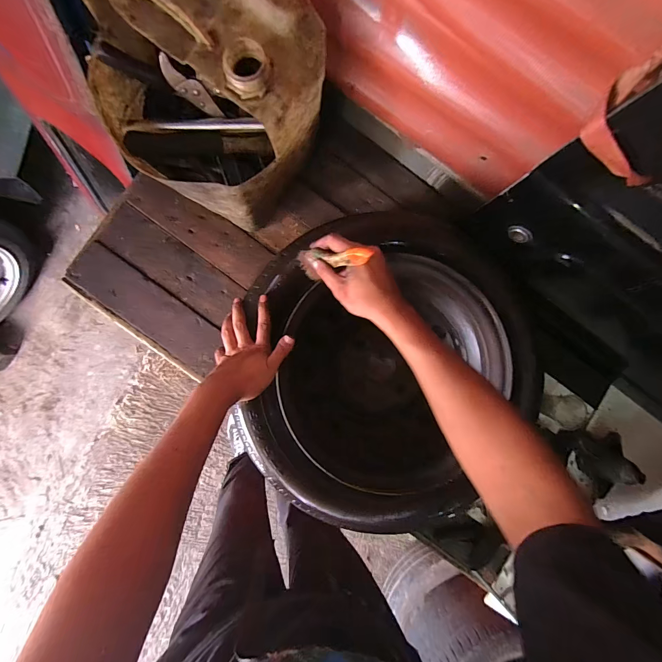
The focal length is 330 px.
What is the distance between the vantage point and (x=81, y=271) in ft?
2.10

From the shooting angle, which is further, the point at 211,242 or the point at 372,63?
the point at 211,242

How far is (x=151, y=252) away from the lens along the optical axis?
652 mm

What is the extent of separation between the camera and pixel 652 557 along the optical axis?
0.60 metres

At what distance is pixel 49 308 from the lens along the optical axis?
1295 millimetres

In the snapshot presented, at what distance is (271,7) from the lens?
389 mm

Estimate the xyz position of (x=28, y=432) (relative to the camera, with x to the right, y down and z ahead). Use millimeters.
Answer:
(-1198, 403, 1289)

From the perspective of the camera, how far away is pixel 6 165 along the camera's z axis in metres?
1.02

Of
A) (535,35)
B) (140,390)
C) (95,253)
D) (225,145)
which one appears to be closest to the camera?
(535,35)

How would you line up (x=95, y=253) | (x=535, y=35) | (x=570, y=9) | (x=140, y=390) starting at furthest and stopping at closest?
(x=140, y=390), (x=95, y=253), (x=535, y=35), (x=570, y=9)

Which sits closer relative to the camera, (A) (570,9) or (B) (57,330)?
(A) (570,9)

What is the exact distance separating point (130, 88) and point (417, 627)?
154.8cm

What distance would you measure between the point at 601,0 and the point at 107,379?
1.58 m

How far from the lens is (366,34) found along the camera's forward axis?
0.44 m

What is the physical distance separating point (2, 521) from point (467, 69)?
6.545 ft

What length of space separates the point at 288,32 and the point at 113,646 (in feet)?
2.07

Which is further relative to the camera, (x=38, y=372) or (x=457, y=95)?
(x=38, y=372)

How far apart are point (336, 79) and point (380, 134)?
0.21 m

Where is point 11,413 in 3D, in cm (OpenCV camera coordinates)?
(-125.8, 32.7, 128.3)

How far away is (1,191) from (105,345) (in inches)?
23.49

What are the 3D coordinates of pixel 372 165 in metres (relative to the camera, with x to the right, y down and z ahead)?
(0.089, -0.356, 0.701)

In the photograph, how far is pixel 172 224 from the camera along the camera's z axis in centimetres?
65.6

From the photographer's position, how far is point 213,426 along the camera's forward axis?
39.1 centimetres
